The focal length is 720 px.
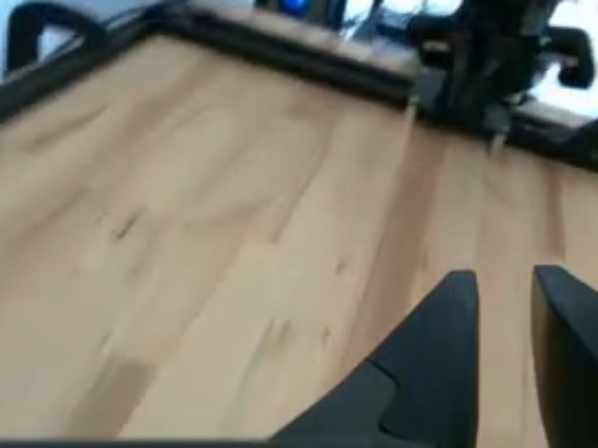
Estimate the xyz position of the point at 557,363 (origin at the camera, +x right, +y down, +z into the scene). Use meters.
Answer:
(0.032, 0.017, 0.085)

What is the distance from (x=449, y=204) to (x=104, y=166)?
0.997 feet

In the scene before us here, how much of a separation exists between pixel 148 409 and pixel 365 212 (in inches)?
10.86

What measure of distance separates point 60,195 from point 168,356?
0.18 meters

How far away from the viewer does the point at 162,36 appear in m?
0.86

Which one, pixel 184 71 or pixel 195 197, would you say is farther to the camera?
pixel 184 71

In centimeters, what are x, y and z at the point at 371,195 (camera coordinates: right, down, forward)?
(6.9, -2.7, 66.0)

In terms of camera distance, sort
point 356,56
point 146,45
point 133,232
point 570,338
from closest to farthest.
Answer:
1. point 570,338
2. point 133,232
3. point 146,45
4. point 356,56

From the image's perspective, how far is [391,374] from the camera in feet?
0.23

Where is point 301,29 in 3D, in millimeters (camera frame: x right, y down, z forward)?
(5, -265, 975)

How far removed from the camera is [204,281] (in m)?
0.52

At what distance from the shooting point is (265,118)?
0.74 meters

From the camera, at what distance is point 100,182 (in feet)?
1.94

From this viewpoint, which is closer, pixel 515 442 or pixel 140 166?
pixel 515 442

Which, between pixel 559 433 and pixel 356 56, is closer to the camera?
pixel 559 433

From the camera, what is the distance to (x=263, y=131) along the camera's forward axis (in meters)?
0.72

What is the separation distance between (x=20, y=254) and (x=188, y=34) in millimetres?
434

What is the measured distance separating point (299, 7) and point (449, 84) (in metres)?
1.95

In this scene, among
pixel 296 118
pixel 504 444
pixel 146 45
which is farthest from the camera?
pixel 146 45

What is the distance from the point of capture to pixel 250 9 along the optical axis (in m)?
0.99

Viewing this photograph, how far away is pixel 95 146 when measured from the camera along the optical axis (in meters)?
0.63

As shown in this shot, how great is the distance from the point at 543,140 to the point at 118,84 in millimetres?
471

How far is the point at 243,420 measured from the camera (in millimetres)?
425
